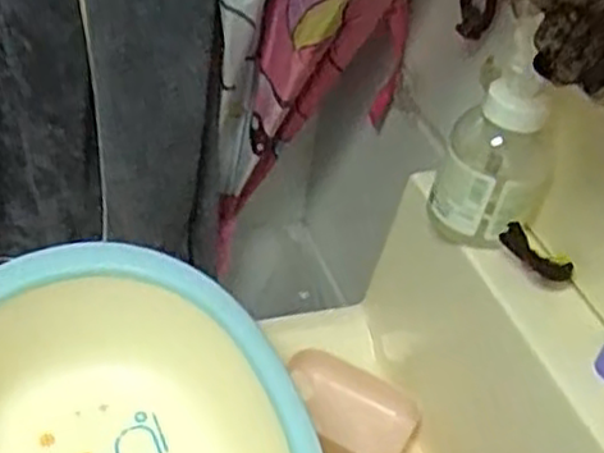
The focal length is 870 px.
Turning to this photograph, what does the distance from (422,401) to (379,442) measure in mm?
49

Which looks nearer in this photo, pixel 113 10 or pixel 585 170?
pixel 585 170

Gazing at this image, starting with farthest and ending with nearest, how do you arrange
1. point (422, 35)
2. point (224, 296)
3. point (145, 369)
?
point (422, 35) → point (145, 369) → point (224, 296)

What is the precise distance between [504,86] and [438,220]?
0.340 ft

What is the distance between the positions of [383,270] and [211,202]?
30.7 centimetres

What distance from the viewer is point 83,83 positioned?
858 millimetres

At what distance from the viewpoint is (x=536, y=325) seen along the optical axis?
0.602 meters

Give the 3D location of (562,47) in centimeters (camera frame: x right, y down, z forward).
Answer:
(12.1, -8.2, 42.6)

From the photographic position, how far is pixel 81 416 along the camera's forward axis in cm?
64.1

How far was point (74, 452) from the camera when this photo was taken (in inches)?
24.59

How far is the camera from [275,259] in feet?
3.873

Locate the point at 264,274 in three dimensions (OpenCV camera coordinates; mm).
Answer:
(-53, 67, 1199)

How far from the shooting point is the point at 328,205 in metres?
1.120

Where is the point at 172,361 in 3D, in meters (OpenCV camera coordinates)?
(-0.101, 0.105, 0.669)

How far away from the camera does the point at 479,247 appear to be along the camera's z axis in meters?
0.628

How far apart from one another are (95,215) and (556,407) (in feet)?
1.661

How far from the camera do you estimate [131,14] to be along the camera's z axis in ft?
2.667

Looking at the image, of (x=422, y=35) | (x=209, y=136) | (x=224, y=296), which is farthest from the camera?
(x=209, y=136)

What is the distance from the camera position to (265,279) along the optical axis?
3.946 ft

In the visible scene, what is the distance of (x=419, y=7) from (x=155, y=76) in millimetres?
252

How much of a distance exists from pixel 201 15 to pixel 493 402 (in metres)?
0.420

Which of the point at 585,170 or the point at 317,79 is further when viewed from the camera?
the point at 317,79
